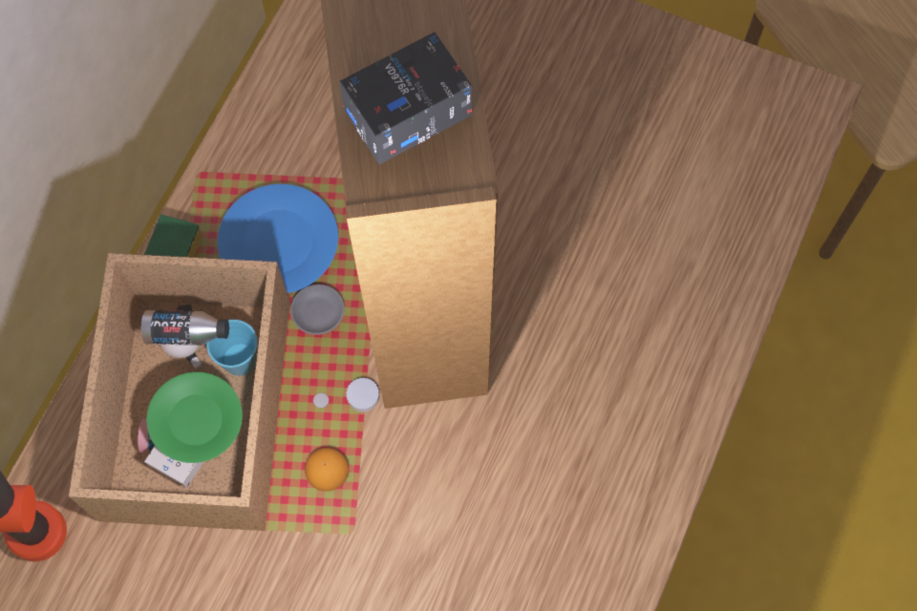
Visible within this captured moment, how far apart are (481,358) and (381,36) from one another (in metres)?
0.59

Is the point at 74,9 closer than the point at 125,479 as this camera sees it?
No

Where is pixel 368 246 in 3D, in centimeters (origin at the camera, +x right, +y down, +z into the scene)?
(-10.5, -6.8, 159.5)

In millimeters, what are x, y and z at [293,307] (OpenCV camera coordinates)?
(-269, 4, 2245)

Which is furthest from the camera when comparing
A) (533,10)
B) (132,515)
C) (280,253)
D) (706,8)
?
(706,8)

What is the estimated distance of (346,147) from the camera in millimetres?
1549

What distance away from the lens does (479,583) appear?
2.10 meters

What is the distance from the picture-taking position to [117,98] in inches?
102.81

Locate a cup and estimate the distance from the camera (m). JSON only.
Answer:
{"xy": [235, 348], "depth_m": 2.228}

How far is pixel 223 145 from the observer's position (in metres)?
2.37

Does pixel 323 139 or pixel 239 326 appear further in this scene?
pixel 323 139

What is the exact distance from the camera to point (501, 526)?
6.983 feet

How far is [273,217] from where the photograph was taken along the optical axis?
231.4 centimetres

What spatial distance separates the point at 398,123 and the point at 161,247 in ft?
2.91

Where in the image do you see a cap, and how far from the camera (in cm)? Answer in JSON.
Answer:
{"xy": [363, 394], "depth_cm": 218.7}

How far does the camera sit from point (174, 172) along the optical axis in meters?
3.02

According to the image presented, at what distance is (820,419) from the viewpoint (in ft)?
9.23

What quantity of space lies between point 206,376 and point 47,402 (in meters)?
0.87

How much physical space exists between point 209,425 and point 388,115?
0.78 metres
